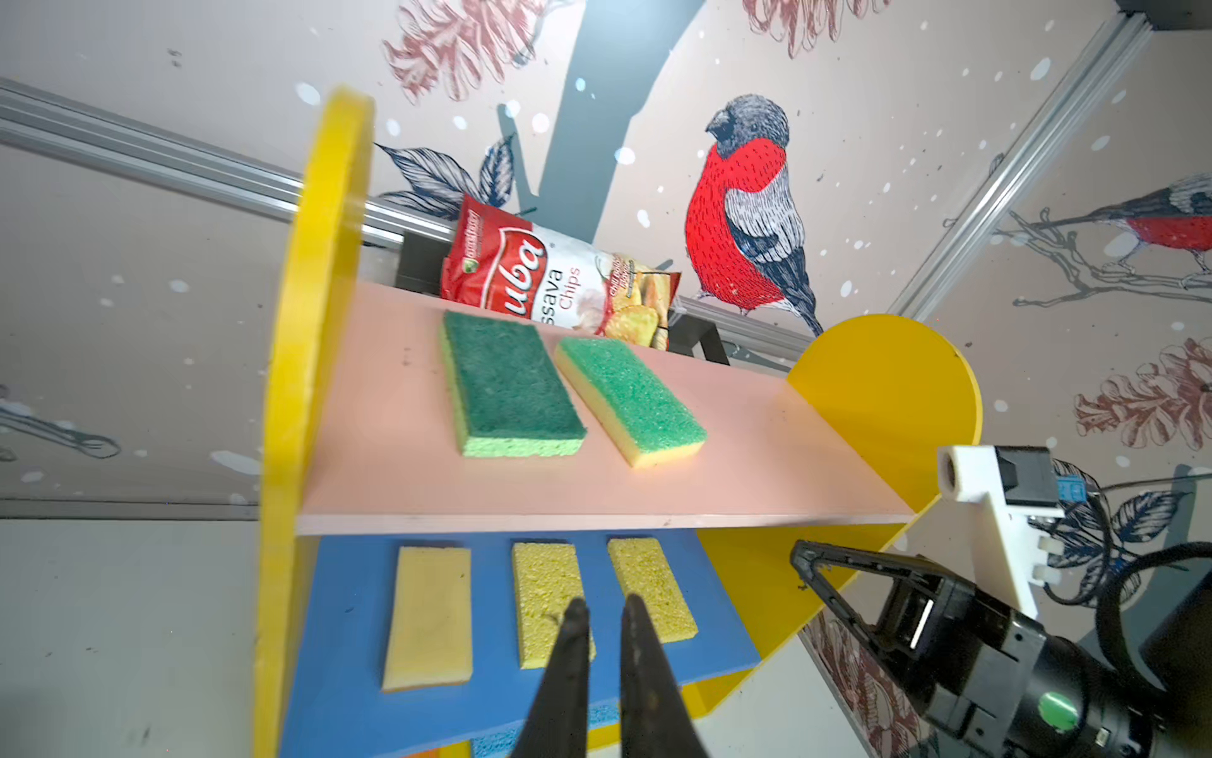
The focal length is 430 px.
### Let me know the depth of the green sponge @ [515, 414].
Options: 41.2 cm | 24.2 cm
24.2 cm

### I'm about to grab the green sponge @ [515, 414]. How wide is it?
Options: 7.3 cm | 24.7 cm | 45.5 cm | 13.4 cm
7.3 cm

